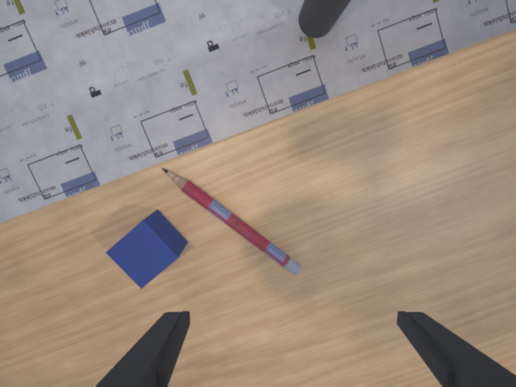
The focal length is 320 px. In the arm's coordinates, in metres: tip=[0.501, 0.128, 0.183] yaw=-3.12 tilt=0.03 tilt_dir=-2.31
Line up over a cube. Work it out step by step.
Cube: pixel (148, 249)
Spot straight below the gripper: (269, 213)
Offset right in the picture ≈ -0.084 m
Offset up in the picture ≈ -0.016 m
Picture right, in the arm's axes = (cos(yaw), sin(yaw)) = (cos(-3.12), sin(-3.12)) = (-1.000, -0.022)
Picture up, in the arm's axes = (-sin(yaw), cos(yaw)) = (0.022, -1.000)
Move = offset right * picture right + offset up * picture up = -0.084 * (-1.000, -0.022) + (-0.016) * (0.022, -1.000) = (0.084, 0.018) m
Target = tip + move = (0.501, 0.128) + (0.084, 0.018) = (0.585, 0.146) m
Distance to move = sqrt(0.084^2 + 0.018^2) = 0.086 m
Lined up to begin with (within 0.02 m)? 0.086 >= 0.02, so no
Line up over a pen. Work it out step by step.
Pen: pixel (235, 223)
Spot straight below the gripper: (269, 213)
Offset right in the picture ≈ -0.026 m
Offset up in the picture ≈ -0.004 m
Picture right, in the arm's axes = (cos(yaw), sin(yaw)) = (cos(-3.12), sin(-3.12)) = (-1.000, -0.022)
Picture up, in the arm's axes = (-sin(yaw), cos(yaw)) = (0.022, -1.000)
Move = offset right * picture right + offset up * picture up = -0.026 * (-1.000, -0.022) + (-0.004) * (0.022, -1.000) = (0.026, 0.005) m
Target = tip + move = (0.501, 0.128) + (0.026, 0.005) = (0.527, 0.133) m
Distance to move = sqrt(0.026^2 + 0.005^2) = 0.026 m
Lined up to begin with (within 0.02 m)? 0.026 >= 0.02, so no
